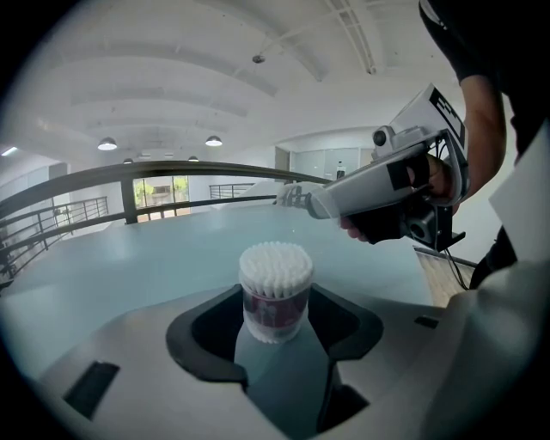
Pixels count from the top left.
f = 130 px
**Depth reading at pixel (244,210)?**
73 cm

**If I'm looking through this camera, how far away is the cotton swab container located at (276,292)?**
7 cm

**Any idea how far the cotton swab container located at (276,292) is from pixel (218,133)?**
614 cm

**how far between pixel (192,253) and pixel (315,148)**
518 cm

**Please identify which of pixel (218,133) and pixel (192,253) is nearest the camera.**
pixel (192,253)

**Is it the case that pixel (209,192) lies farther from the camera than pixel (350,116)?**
yes

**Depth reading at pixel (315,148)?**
431 cm

